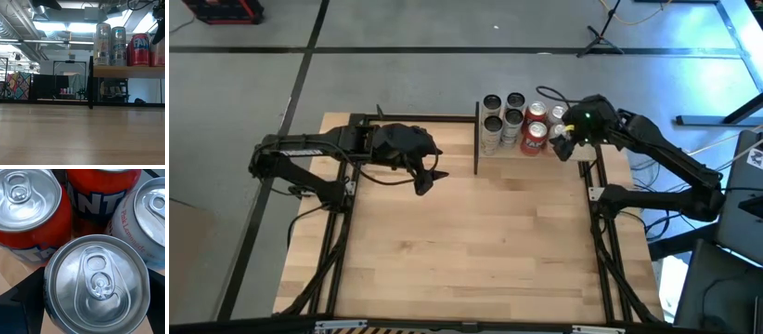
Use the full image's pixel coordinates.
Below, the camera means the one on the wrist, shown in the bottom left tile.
> Who is nearer to the camera, the silver can seen at <97, 281> or the point at <9, 258>?
The silver can seen at <97, 281>.
> Depth reading at the point at <36, 321> in millimetres?
82 mm.
> distance from the point at <92, 317> to the silver can seen at <97, 281> in millimetres?
18 mm.
> Between the point at <9, 258> and the point at <57, 300>, how far is it in millimetres?
310 mm.
